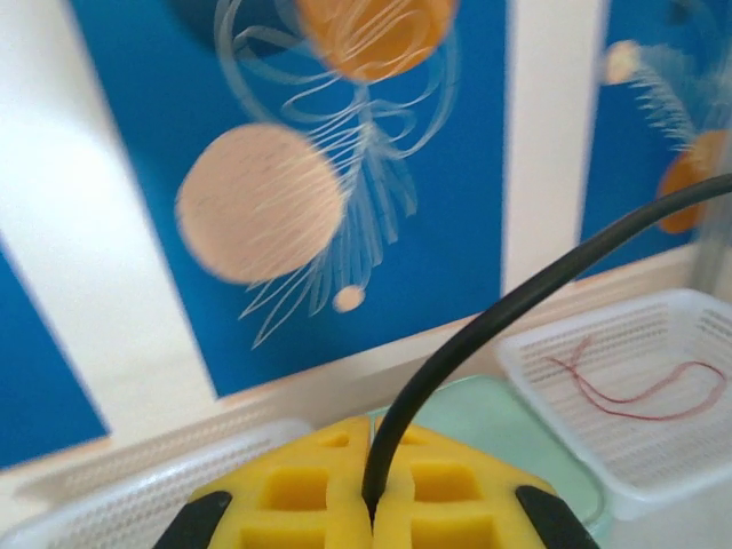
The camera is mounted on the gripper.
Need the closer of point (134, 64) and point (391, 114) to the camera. point (134, 64)
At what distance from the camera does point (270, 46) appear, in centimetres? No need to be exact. 41 centimetres
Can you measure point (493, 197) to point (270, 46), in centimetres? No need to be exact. 32 centimetres
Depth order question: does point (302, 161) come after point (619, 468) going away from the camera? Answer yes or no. no
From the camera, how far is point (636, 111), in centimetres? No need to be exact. 59 centimetres
